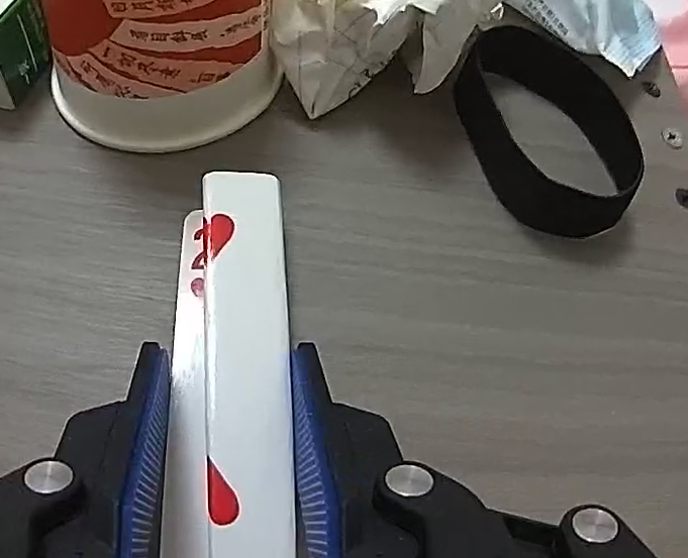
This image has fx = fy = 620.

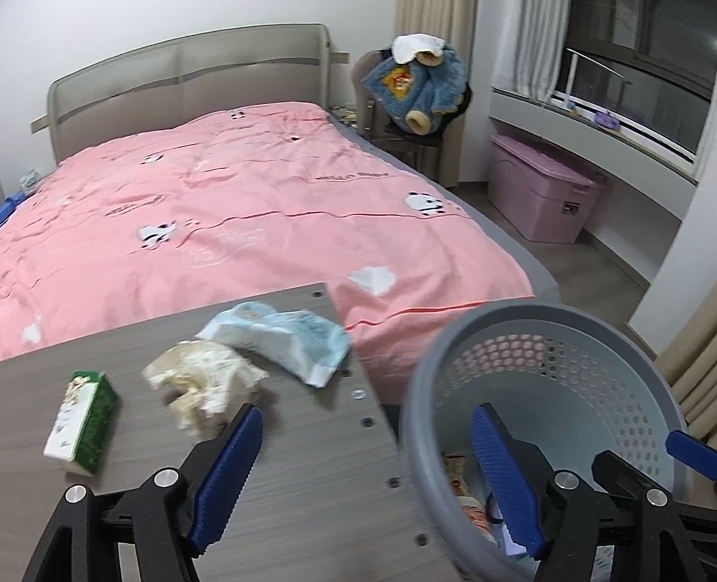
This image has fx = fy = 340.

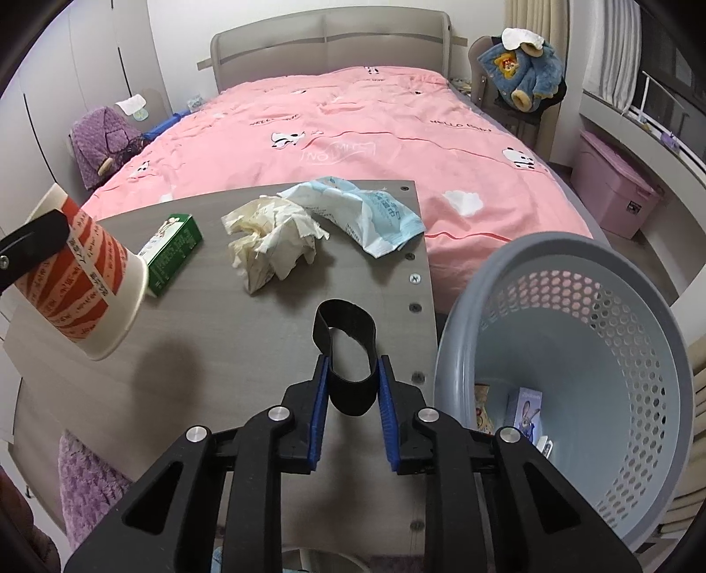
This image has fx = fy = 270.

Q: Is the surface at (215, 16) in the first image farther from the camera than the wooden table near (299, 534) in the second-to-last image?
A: No
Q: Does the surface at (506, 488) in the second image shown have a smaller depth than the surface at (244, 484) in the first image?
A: Yes
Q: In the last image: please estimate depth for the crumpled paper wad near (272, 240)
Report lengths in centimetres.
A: 15.5 cm
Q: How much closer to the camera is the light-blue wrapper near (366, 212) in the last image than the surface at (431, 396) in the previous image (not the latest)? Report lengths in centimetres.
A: 3.0 cm
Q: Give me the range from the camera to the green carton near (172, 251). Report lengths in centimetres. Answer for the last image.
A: 20.0 cm
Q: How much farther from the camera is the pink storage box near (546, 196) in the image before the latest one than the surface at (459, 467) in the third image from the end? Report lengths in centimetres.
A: 140.6 cm
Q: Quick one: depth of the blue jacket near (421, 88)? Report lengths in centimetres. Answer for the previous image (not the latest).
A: 125.6 cm
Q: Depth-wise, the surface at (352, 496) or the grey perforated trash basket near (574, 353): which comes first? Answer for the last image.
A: The surface at (352, 496)
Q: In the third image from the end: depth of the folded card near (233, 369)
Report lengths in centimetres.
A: 11.4 cm
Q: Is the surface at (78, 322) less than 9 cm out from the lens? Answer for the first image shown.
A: No
